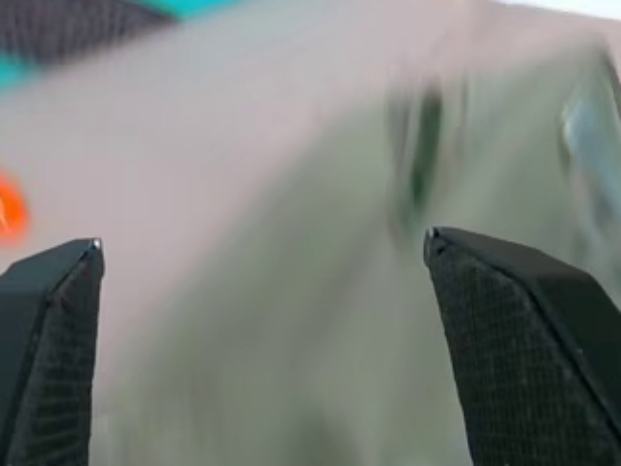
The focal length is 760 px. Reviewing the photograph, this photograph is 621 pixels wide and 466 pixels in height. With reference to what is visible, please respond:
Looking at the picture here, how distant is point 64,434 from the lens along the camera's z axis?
7.2 cm

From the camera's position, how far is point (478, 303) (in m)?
0.091

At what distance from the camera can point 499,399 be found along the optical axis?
0.085 m

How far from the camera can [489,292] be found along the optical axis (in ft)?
0.287

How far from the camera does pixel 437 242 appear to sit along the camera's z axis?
0.353 ft

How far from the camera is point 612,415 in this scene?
0.218ft

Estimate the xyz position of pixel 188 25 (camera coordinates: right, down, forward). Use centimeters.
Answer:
(-11.8, -20.3, 72.7)

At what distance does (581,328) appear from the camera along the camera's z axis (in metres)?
0.075

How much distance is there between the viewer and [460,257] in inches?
3.81

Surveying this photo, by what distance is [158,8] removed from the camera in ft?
2.312

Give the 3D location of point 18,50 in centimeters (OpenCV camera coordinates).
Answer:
(-24.5, -15.4, 60.7)
